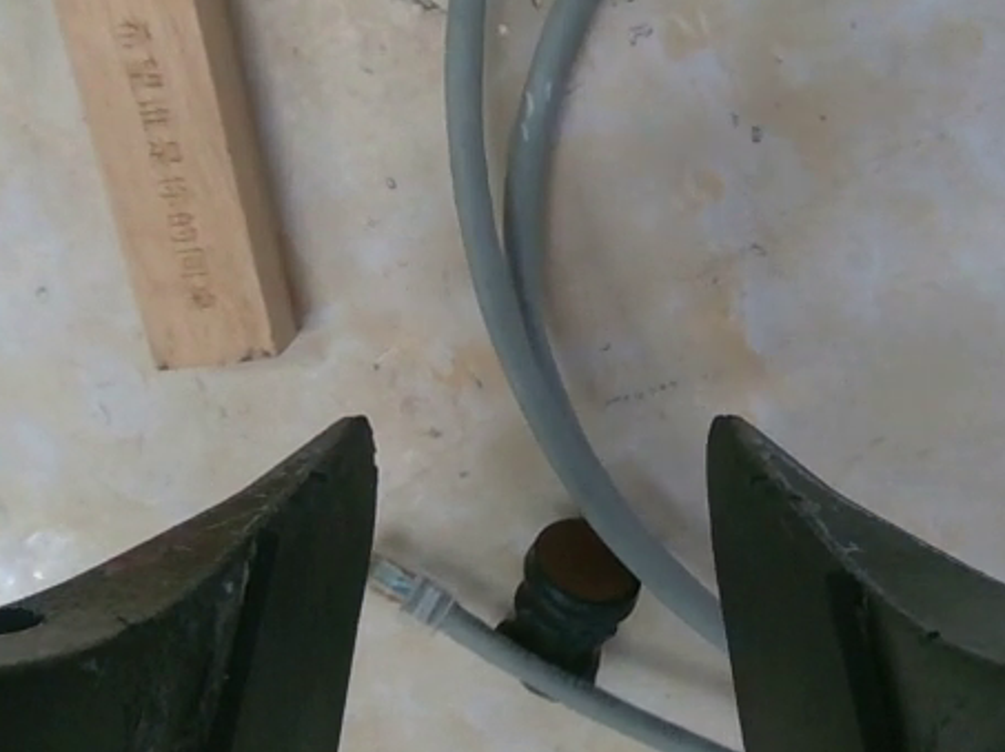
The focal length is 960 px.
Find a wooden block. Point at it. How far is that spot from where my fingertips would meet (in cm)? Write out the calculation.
Where the fingertips would meet: at (540, 441), depth ~ 14.9 cm
Wooden block: at (145, 18), depth ~ 16.2 cm
Ahead = object depth - fingertip depth = 16.2 - 14.9 = 1.3 cm
Right of the fingertips ~ -6.8 cm
Down from the fingertips ~ -7.0 cm
Total distance = sqrt(ahead**2 + right**2 + down**2) = sqrt(1.3**2 + (-6.8)**2 + (-7.0)**2) = 9.8 cm
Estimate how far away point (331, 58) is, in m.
0.177
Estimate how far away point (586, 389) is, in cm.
19.6
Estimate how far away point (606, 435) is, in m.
0.199
